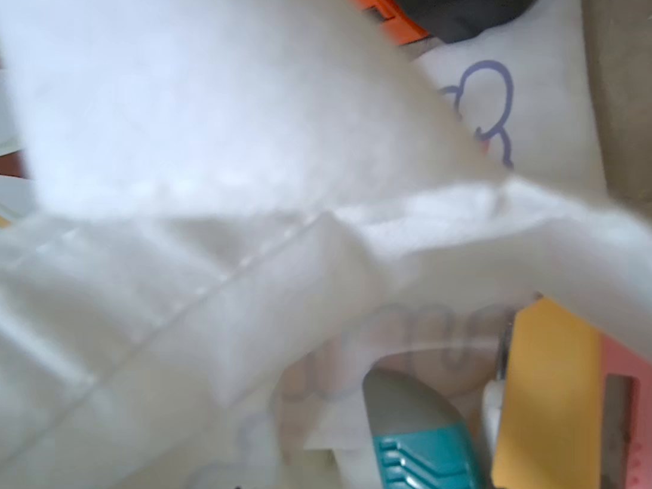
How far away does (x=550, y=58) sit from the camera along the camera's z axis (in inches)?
6.90

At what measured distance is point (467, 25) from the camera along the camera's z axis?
0.19 metres

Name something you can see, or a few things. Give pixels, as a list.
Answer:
- yellow art knife (544, 415)
- pouch (172, 316)

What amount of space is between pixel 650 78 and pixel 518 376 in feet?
0.38

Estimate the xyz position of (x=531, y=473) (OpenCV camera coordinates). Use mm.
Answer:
(58, 60, 103)

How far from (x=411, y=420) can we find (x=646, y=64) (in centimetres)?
14.9

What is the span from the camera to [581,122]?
16.0 cm

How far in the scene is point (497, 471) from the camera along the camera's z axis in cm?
10.7

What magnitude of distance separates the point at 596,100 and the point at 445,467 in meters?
0.14

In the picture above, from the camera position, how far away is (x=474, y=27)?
19.0 centimetres

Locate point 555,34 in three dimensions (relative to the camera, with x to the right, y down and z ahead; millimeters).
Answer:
(100, -84, 176)

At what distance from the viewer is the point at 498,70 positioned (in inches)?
7.62

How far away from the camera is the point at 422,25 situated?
0.20 meters

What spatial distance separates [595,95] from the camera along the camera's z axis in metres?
0.16

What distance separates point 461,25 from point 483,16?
10 mm
